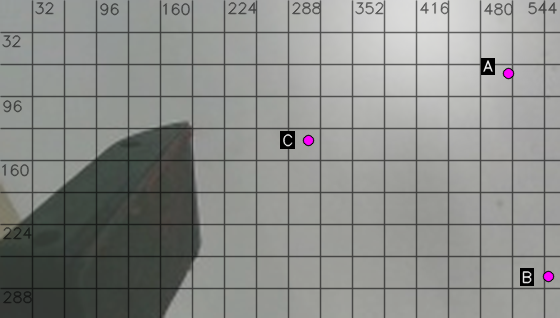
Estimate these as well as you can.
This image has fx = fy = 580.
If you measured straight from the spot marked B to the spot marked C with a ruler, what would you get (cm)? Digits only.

10.6

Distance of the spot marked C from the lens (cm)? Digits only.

21.4

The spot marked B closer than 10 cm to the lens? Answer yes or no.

No.

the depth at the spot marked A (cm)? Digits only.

19.6

